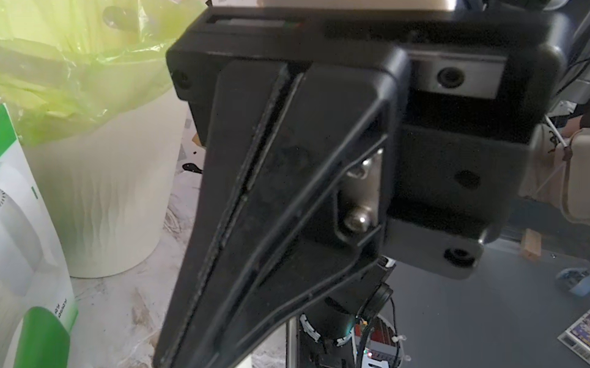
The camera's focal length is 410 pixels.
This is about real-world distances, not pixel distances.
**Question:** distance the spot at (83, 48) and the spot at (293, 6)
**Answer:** 53 cm

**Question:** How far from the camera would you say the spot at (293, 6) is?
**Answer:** 13 cm

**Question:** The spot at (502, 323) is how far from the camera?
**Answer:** 71 cm

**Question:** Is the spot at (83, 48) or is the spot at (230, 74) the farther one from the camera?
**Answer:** the spot at (83, 48)

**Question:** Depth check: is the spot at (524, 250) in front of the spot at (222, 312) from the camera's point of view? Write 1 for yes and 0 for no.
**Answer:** 0

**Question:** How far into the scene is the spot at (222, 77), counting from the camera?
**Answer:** 12 cm

